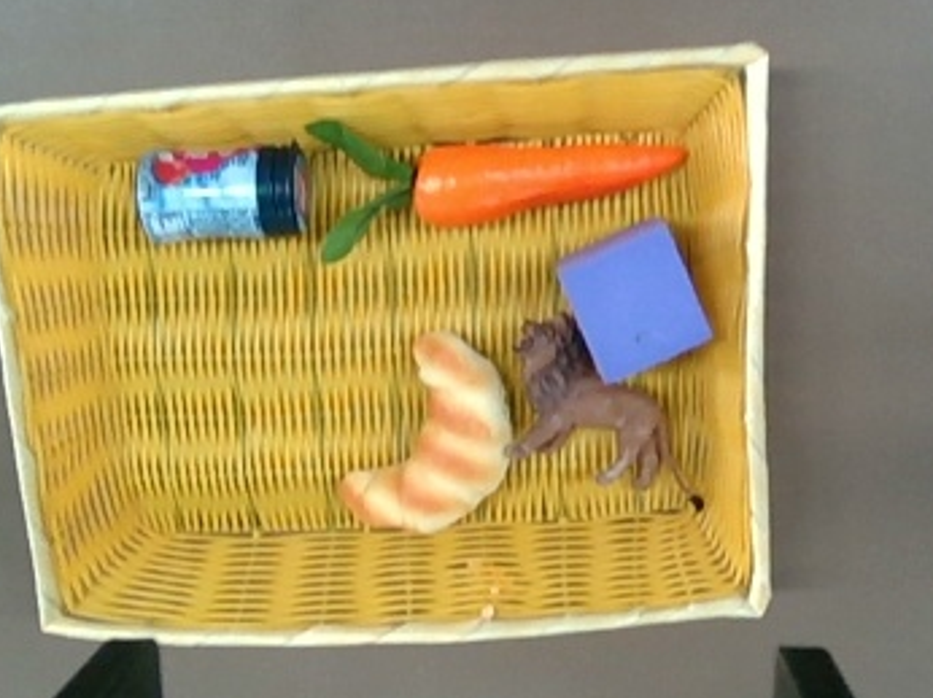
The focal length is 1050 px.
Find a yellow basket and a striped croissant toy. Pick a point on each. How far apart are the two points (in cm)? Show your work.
Yellow basket: at (198, 386), depth: about 58.5 cm
Striped croissant toy: at (419, 494), depth: about 56.2 cm
Difference in the image plane: about 13.9 cm
Depth difference = 58.5 - 56.2 = 2.3 cm
Straight-line distance = sqrt(difference in the image plane^2 + depth difference^2) = sqrt(13.9^2 + 2.3^2) = 14.1 cm
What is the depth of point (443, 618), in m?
0.547
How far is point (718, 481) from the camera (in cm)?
55.8
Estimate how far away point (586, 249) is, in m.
0.532
